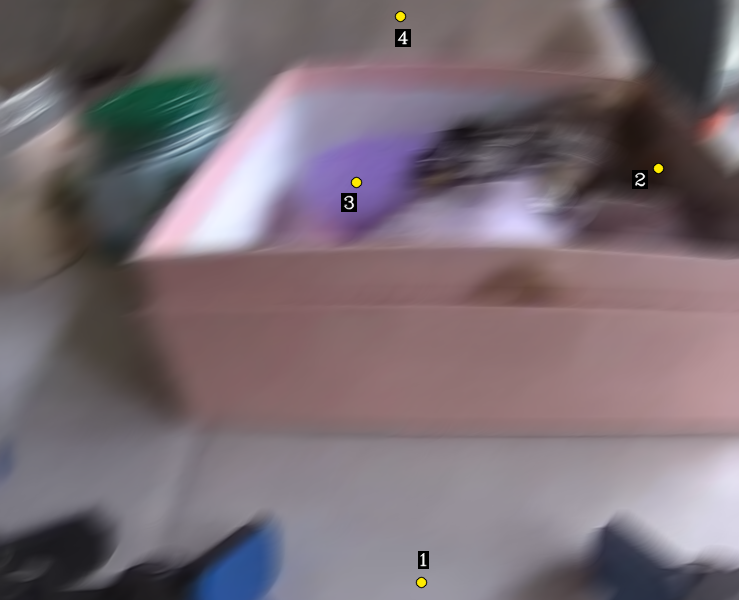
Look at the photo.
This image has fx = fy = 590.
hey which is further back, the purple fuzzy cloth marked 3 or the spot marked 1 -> The purple fuzzy cloth marked 3.
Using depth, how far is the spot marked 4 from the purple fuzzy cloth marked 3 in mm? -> 172 mm.
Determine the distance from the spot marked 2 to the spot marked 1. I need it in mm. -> 228 mm.
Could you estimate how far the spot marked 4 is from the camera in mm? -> 362 mm.
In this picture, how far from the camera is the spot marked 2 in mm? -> 266 mm.
